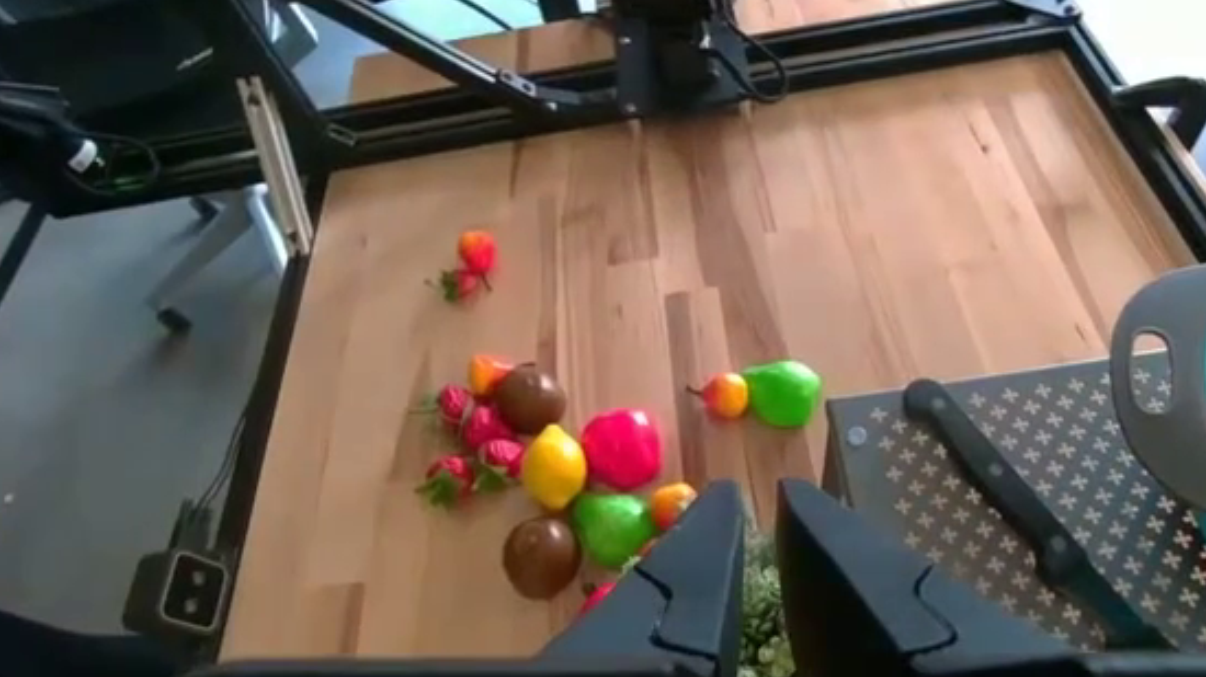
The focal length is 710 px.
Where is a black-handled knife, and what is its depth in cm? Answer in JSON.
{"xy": [1068, 575], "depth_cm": 29.1}
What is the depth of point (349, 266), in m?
0.627
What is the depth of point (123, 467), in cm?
154.0
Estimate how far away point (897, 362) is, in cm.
51.6
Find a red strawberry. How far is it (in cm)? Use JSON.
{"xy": [446, 489], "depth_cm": 48.5}
